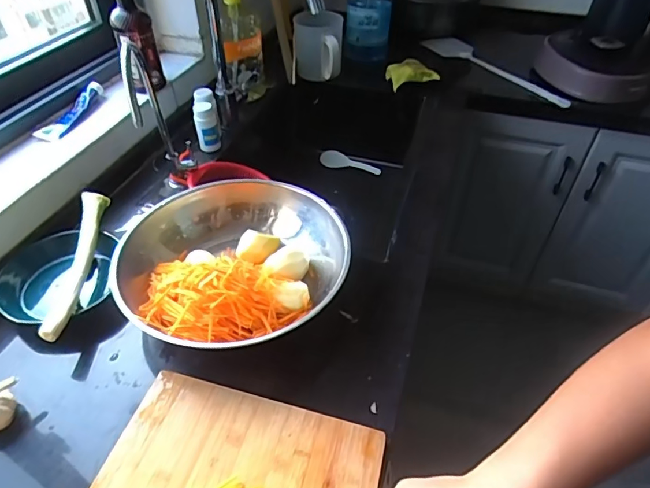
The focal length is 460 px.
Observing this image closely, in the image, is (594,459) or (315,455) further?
(315,455)

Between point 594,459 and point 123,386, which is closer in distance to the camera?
point 594,459

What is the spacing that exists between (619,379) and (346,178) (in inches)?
37.64

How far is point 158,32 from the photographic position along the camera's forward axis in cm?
106.3

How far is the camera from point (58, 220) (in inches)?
29.07

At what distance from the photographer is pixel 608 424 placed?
29.7 centimetres

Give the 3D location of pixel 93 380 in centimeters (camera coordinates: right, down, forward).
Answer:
(-28.5, 16.7, 56.0)

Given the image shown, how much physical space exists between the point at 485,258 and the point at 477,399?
22.27 inches

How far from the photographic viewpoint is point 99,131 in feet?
2.725

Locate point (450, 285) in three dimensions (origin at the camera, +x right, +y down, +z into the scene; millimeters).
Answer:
(407, 134, 1477)

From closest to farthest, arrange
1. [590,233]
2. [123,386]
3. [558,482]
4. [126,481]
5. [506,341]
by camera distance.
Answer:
[558,482], [126,481], [123,386], [590,233], [506,341]

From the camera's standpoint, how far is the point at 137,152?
936 mm

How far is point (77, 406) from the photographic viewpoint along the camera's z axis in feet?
1.749

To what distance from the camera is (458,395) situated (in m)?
1.659

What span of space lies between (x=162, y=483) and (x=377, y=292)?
0.355 metres

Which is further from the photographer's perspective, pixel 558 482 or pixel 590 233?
pixel 590 233

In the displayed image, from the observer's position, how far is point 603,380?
0.319 meters

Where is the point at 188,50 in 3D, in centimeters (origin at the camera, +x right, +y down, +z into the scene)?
(-32.1, -45.4, 106.8)

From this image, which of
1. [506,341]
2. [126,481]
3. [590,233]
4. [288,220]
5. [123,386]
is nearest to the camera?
[126,481]

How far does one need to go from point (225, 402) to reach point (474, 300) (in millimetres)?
1162

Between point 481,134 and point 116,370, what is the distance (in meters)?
1.065

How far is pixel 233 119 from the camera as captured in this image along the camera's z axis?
1.014m

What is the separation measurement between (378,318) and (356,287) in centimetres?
5.5
